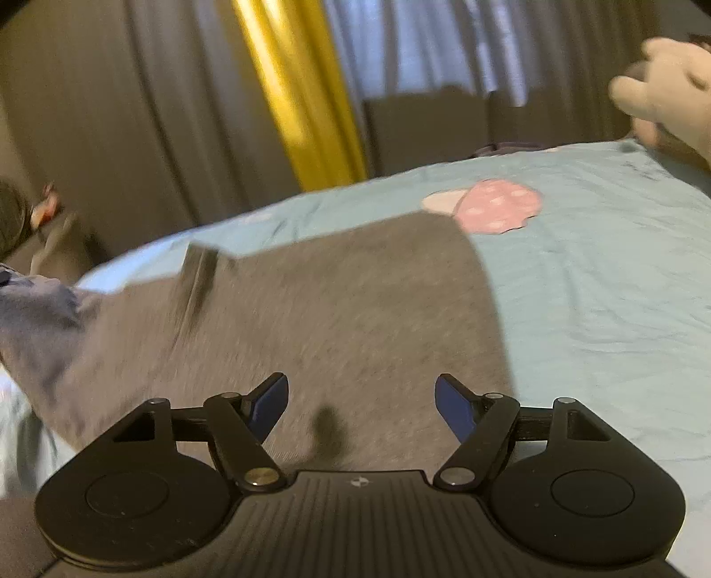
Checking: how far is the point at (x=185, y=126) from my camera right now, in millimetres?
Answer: about 1052mm
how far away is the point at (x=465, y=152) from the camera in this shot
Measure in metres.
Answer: about 1.105m
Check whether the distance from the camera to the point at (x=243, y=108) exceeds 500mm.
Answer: yes
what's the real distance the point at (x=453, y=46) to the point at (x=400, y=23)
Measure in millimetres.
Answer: about 200mm
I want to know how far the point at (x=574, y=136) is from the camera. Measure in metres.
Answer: about 0.978m
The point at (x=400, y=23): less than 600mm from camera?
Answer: no
